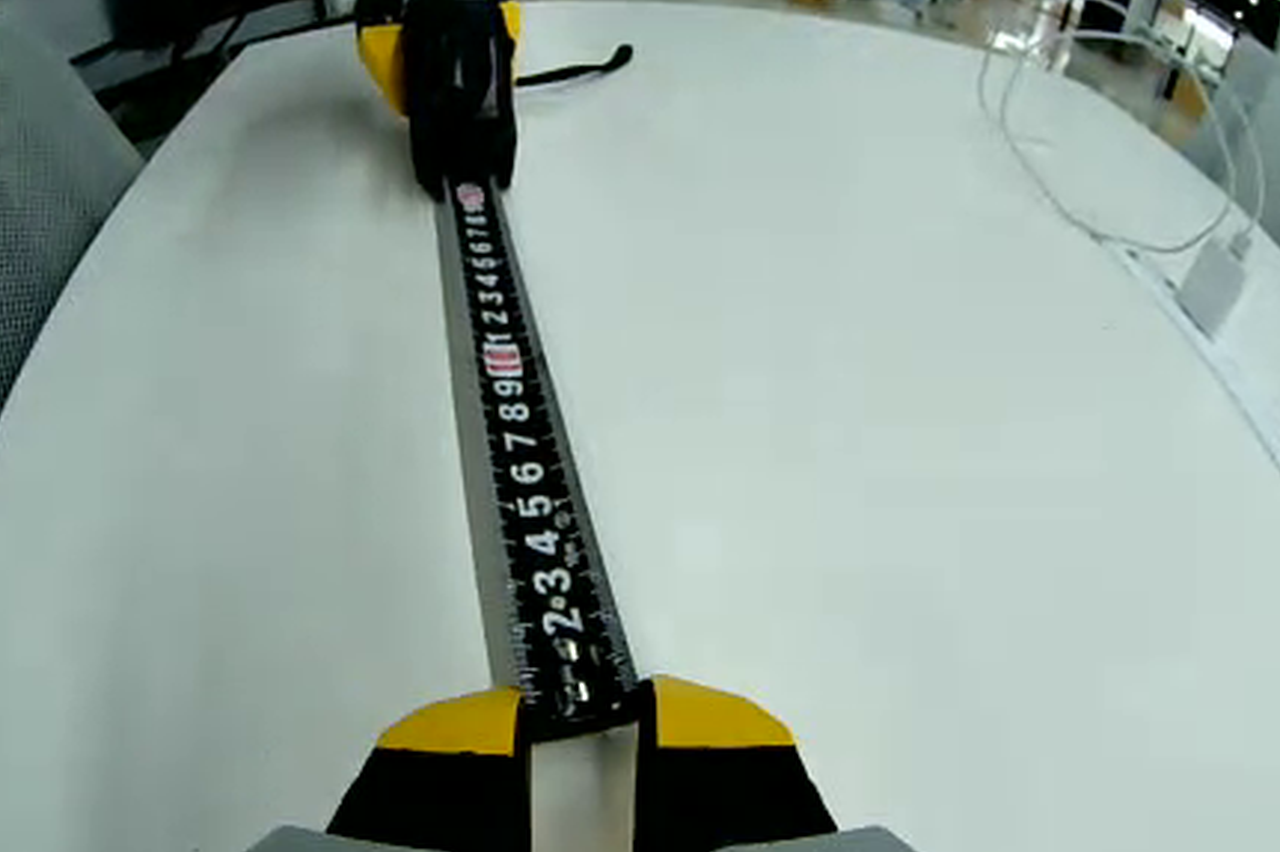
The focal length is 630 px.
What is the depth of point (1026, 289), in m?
0.248
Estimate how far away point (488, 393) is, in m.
0.172
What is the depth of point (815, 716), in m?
0.123
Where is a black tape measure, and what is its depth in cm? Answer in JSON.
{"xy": [574, 672], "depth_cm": 11.5}
